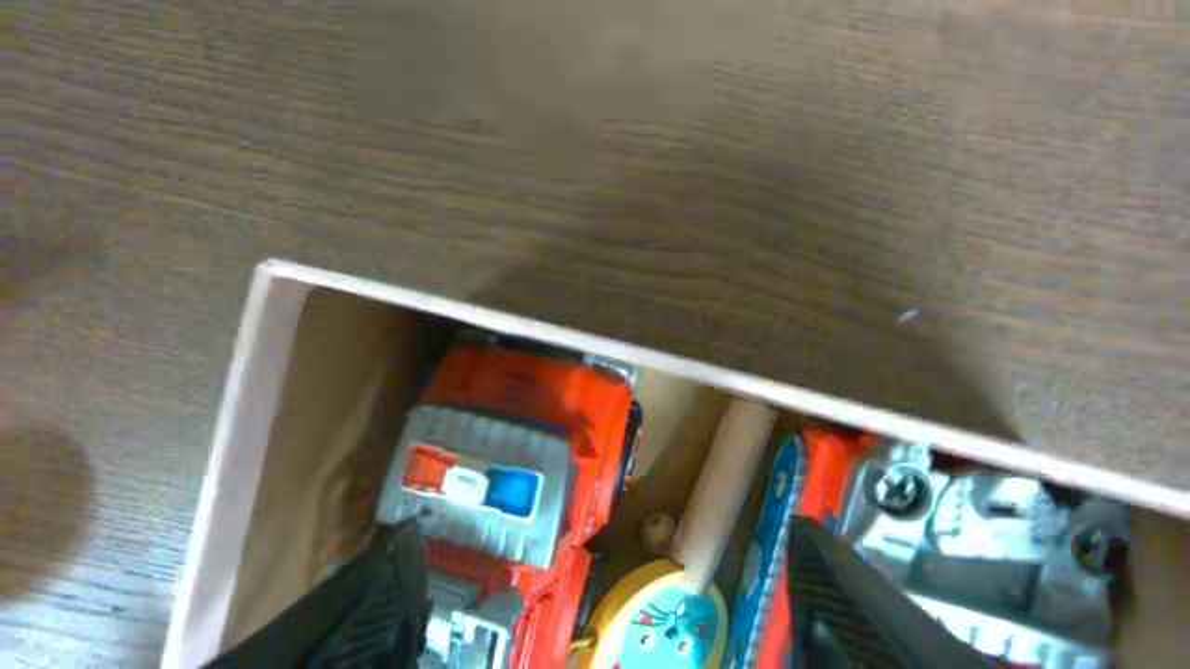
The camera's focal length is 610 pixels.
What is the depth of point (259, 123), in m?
0.217
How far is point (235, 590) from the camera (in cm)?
11.3
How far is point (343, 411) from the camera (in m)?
0.136
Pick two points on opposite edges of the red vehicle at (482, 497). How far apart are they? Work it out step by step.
Actual size: about 5.3 cm
Edges: (392, 467), (593, 535)
Size in the image = sqrt((593 - 392)^2 + (535 - 467)^2) = 212 px
